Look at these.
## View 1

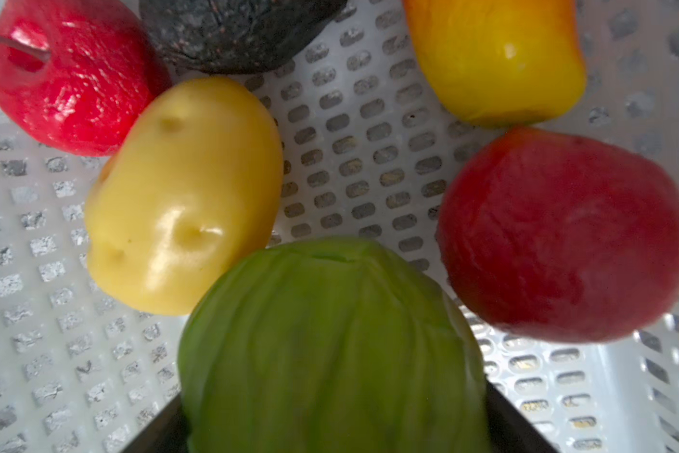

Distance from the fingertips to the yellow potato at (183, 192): 7.6 cm.
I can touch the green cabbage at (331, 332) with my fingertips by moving 0.0 cm to the left, 3.7 cm up and 1.3 cm back.
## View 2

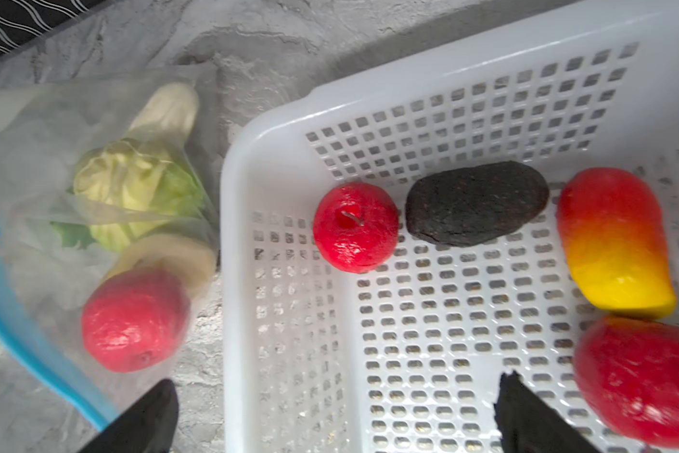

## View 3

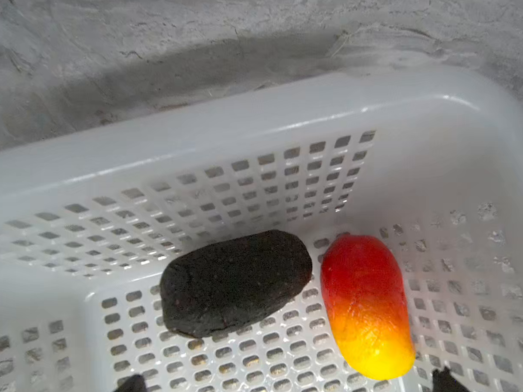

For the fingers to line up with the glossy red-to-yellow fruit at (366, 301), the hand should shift 4.1 cm to the right.
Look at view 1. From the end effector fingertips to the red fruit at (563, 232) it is 7.2 cm.
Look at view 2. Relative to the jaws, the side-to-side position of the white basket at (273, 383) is 3.5 cm to the left.
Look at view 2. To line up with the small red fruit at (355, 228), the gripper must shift right.
